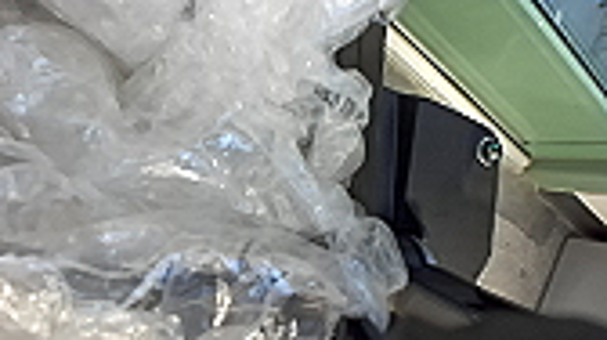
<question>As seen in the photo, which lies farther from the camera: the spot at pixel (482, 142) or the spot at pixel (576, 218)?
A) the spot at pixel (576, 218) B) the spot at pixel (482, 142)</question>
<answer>A</answer>
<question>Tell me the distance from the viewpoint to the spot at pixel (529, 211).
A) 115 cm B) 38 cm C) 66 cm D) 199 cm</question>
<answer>A</answer>
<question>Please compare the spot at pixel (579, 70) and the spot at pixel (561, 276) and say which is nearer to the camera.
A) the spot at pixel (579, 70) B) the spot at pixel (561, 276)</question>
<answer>A</answer>
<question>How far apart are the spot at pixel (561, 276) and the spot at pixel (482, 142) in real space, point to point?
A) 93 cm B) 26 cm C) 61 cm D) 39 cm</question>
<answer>A</answer>
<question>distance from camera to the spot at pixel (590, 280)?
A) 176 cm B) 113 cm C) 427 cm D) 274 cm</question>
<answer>B</answer>
